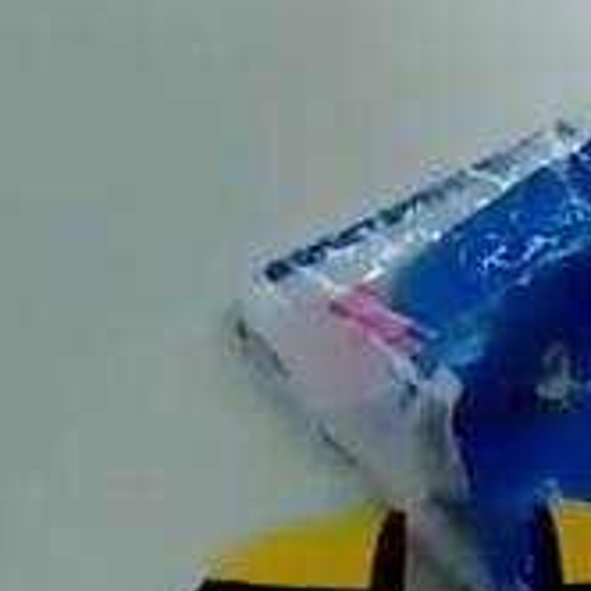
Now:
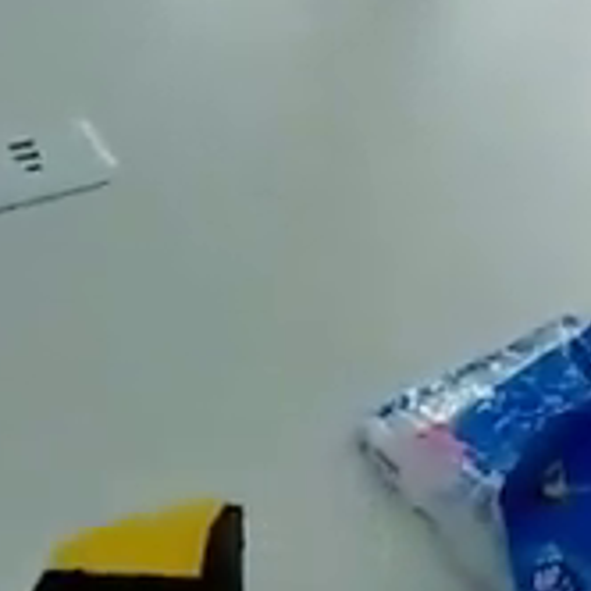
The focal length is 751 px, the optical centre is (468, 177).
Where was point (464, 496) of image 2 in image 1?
[402, 414]
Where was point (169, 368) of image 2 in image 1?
out of view
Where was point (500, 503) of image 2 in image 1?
[455, 428]
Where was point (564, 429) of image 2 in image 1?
[563, 287]
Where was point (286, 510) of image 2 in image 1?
[113, 442]
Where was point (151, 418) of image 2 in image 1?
out of view
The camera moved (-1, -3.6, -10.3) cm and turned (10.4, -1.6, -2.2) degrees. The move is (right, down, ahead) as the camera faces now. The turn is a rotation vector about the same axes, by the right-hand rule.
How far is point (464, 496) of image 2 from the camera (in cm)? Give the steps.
Same point in image 1: (402, 414)
Lens distortion: too large to triangulate
Depth ≈ 22.3 cm
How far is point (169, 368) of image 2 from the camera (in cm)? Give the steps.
Same point in image 1: out of view, so can't triangulate
Depth ≈ 25.5 cm
